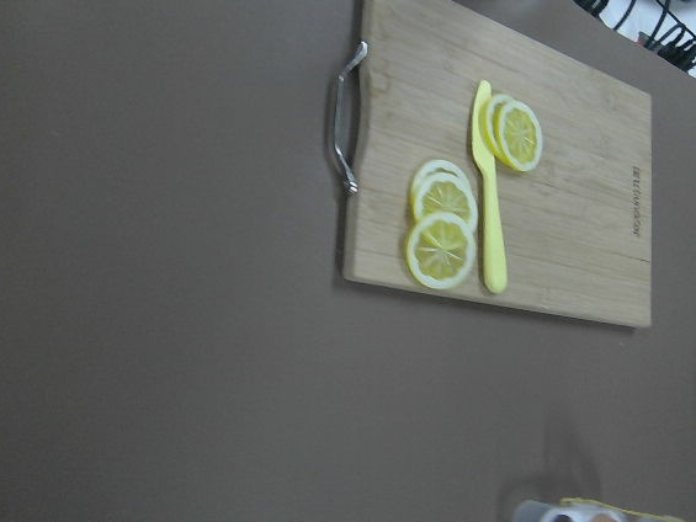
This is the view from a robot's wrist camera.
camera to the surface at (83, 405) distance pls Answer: Approx. 0.336m
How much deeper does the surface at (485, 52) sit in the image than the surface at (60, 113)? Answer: Approx. 0.139m
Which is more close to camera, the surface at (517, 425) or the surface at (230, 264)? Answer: The surface at (230, 264)
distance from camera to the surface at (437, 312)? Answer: Approx. 0.454m
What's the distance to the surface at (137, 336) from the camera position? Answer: Approx. 0.354m
